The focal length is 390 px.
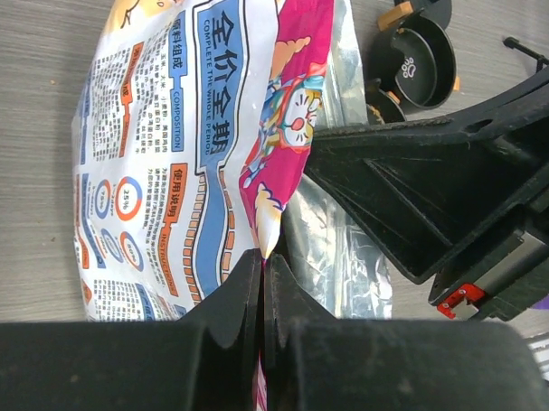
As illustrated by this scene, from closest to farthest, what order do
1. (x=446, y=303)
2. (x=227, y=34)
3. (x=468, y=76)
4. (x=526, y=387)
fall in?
(x=526, y=387), (x=446, y=303), (x=227, y=34), (x=468, y=76)

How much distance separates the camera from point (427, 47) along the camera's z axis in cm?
57.2

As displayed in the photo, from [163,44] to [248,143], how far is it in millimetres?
87

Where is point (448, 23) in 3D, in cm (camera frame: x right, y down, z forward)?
(27.1, -28.4, 61.4)

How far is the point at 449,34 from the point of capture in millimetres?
634

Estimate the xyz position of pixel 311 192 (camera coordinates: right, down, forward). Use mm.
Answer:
(17, -6, 181)

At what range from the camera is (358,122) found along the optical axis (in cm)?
18.5

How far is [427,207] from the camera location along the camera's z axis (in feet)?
0.511

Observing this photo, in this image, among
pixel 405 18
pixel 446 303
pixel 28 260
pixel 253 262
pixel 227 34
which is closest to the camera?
pixel 253 262

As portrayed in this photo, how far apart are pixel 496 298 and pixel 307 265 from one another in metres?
0.075

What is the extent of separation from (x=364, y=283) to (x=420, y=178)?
6.1 centimetres

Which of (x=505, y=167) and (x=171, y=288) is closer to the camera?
(x=505, y=167)

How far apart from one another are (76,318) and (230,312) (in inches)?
13.87

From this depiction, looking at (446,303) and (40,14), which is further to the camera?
(40,14)

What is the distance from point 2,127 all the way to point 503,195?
39.3 centimetres

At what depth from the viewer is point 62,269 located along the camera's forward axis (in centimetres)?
36.9

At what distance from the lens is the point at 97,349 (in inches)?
1.27

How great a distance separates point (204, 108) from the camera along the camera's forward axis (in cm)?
18.0

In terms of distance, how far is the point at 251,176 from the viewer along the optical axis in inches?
5.76

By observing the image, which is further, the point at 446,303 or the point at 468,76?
the point at 468,76

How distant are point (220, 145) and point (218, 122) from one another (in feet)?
0.037

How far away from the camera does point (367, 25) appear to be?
21.74 inches

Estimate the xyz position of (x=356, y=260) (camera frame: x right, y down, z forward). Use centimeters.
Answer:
(3.9, 2.6, 18.7)
